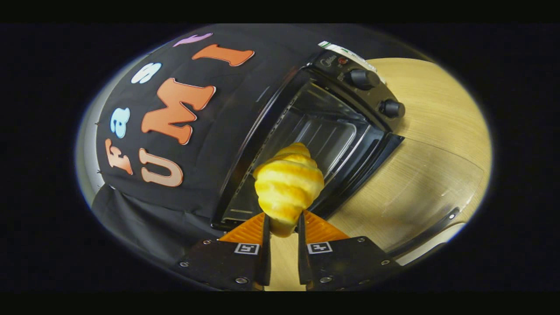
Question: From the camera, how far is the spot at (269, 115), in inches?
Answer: Approximately 5.6 in.

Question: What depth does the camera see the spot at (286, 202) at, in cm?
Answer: Approximately 12.4 cm.

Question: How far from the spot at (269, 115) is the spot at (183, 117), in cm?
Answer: Approximately 63.9 cm.

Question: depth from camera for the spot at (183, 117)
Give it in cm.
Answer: Approximately 53.6 cm.

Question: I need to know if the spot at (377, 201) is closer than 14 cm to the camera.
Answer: No.

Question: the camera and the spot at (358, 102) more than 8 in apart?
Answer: No.

